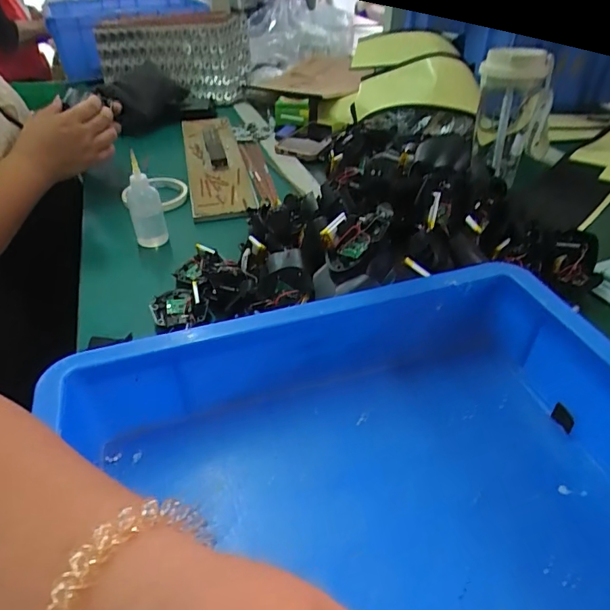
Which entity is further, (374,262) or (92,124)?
(92,124)

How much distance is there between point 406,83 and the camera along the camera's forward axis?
892 mm

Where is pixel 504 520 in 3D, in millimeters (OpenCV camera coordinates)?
(132, 142, 317)

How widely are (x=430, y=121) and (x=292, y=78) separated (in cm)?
43.9

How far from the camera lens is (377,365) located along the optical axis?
15.89 inches

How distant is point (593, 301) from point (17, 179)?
705mm

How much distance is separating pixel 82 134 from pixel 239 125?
38.0 centimetres

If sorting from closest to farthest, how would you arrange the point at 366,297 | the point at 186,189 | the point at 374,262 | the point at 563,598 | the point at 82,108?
the point at 563,598 → the point at 366,297 → the point at 374,262 → the point at 82,108 → the point at 186,189

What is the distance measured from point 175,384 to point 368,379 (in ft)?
0.506

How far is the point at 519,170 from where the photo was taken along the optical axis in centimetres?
78.0

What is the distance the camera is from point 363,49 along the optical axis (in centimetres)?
99.5

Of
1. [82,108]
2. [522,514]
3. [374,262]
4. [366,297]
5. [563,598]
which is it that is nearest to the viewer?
[563,598]

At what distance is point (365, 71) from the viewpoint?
3.184ft

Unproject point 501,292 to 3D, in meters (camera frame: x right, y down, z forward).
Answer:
(0.162, -0.010, 0.397)

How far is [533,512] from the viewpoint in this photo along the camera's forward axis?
0.319 m

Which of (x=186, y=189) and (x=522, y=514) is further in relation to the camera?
(x=186, y=189)

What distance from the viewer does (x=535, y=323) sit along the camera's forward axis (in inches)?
15.26

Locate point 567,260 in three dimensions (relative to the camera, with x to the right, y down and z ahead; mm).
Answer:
(292, -50, 535)

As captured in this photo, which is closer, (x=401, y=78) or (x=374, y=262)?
(x=374, y=262)

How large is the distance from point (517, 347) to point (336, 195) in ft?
0.693

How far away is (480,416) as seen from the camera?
0.378 metres

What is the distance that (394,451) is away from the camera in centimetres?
36.1

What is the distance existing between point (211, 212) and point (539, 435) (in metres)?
0.482
